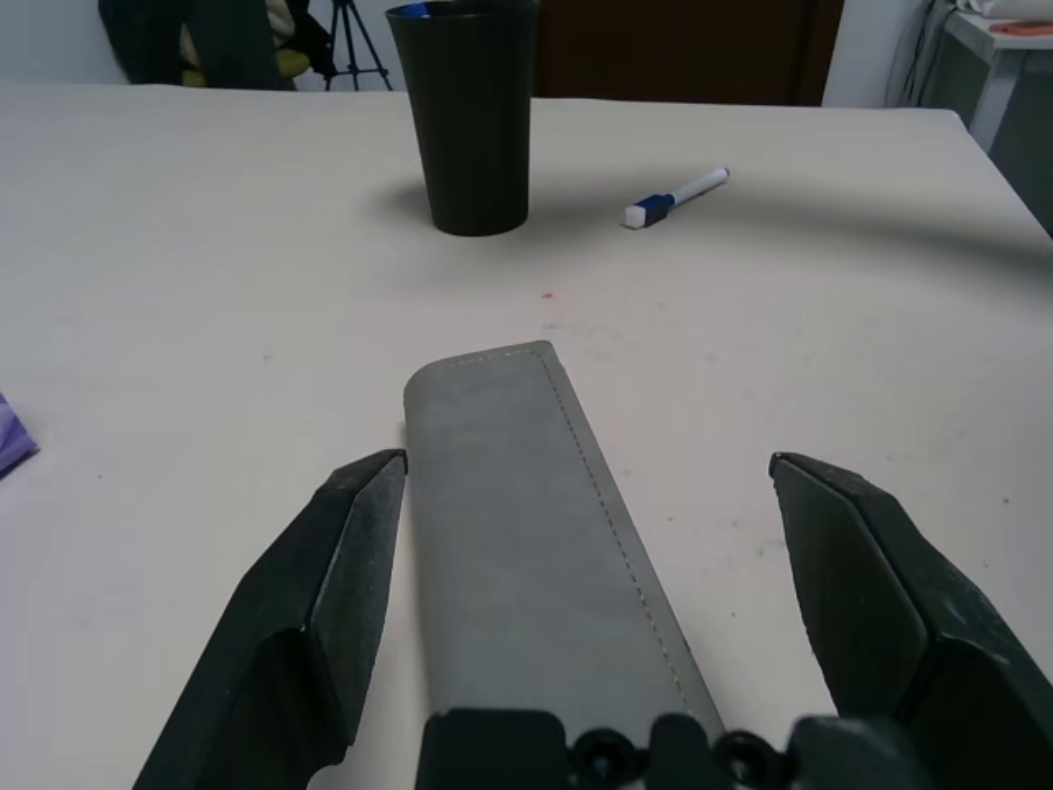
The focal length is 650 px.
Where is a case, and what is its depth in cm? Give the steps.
Position in the image: (527, 525)
Edges: (424, 617), (633, 524)
Span in pixels = sqrt((633 - 424)^2 + (617 - 524)^2) = 229 px
True span: about 5.6 cm
Distance from the camera = focal length * true span / span in pixels = 650 * 5.6 / 229 = 15.9 cm
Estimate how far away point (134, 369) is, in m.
0.28
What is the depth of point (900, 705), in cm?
7.8
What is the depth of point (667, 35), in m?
1.88
